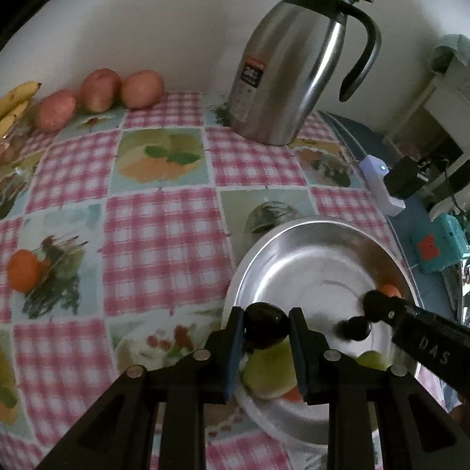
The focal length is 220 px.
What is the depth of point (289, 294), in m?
0.210
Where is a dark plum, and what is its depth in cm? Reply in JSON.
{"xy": [264, 325], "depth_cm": 11.6}
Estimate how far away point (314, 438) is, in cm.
13.3
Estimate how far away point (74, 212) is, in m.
0.166
